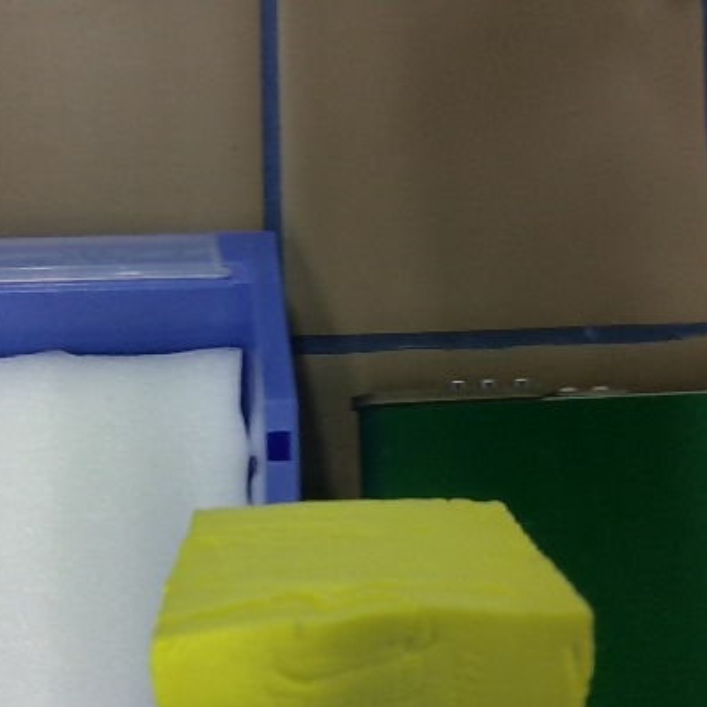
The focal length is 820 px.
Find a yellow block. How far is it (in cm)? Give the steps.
Pixel: (374, 665)
Edge pixels: (153, 675), (590, 675)
Size in pixels = 590 - 153 = 437 px
True size: about 6.4 cm
Distance from the camera = focal length * true size / size in pixels = 820 * 6.4 / 437 = 12.0 cm
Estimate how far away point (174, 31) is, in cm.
43.1
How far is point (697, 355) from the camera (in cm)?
43.1
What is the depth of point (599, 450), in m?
0.351
